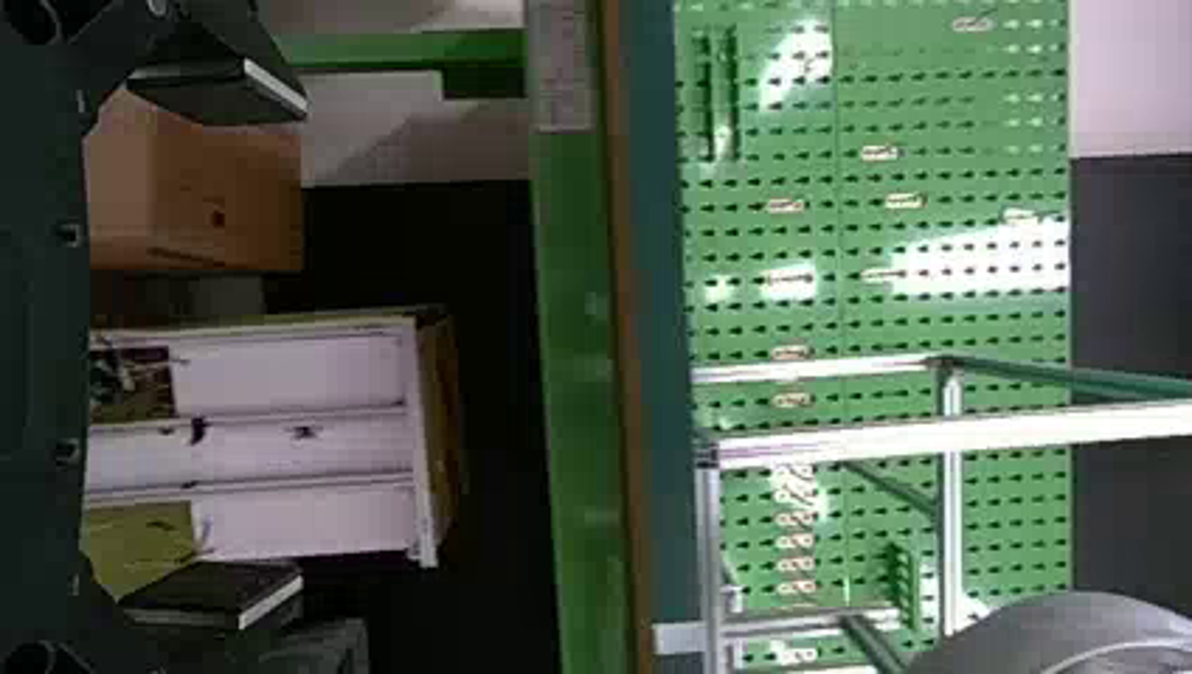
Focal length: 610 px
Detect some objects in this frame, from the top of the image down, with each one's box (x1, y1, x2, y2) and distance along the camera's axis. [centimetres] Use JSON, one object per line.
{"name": "green pegboard", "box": [675, 0, 1071, 649], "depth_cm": 124.0}
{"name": "brown cardboard box", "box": [87, 93, 304, 272], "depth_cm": 70.3}
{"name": "white drawer cabinet", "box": [87, 309, 464, 567], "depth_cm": 85.3}
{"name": "aluminum profile frame", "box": [692, 354, 1192, 674], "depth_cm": 41.2}

